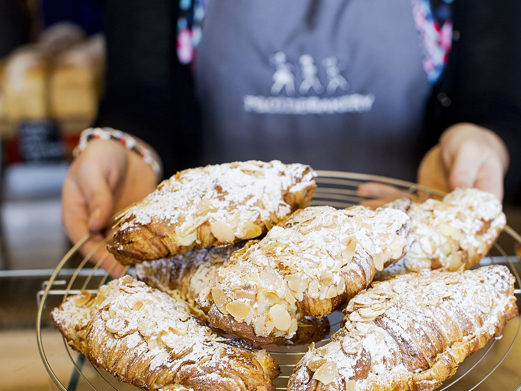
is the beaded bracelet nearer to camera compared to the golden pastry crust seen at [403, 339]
No.
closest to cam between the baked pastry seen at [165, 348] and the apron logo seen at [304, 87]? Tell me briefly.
The baked pastry.
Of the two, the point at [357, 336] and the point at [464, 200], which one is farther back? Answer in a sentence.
The point at [464, 200] sits farther back.
